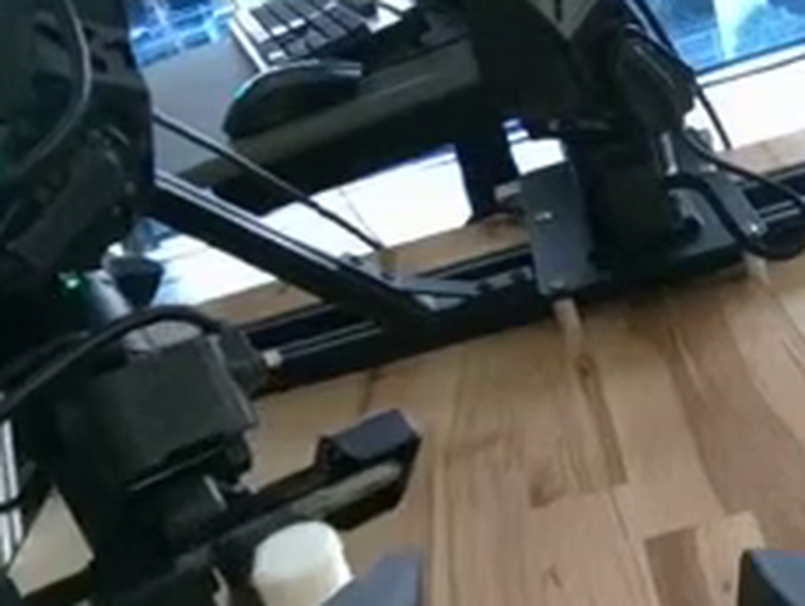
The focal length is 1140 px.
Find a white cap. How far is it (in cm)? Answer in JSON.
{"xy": [281, 583], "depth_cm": 36.8}
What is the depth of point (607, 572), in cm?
44.0
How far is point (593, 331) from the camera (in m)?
0.618
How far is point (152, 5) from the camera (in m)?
3.471
